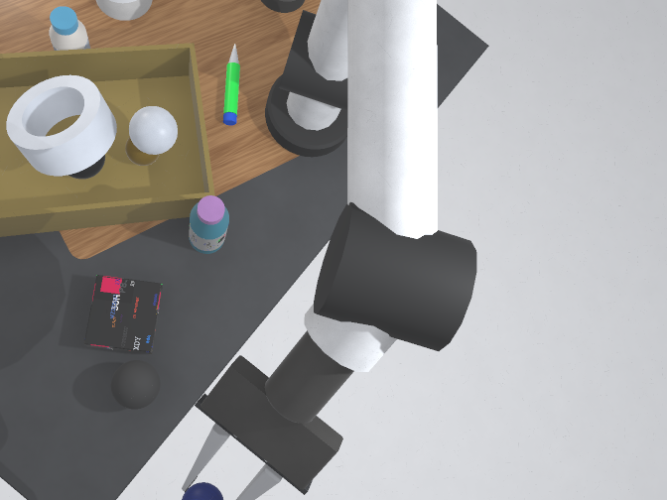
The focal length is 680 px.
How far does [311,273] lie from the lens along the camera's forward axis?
1.700m

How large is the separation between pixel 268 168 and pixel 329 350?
1.394 ft

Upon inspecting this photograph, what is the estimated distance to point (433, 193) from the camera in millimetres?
514

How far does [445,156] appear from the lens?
1.859 m

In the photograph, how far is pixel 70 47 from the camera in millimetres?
792

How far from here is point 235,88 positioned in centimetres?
88.9

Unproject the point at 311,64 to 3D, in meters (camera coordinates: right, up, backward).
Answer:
(-0.024, 0.201, -0.738)

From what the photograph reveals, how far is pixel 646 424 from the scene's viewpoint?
5.908 feet

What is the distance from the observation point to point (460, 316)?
49.2cm

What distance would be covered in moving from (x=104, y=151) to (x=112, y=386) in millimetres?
271

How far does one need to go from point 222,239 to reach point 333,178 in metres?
0.183

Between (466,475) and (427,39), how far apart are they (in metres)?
1.374

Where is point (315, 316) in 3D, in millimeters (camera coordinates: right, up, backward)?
(-14, -52, -528)

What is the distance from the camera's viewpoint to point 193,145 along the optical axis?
2.862 feet

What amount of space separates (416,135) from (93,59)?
19.32 inches

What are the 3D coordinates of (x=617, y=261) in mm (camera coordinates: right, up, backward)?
(774, -31, -1896)

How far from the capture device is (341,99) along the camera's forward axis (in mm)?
765

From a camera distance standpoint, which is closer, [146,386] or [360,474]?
[146,386]

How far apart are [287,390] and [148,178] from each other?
16.39 inches
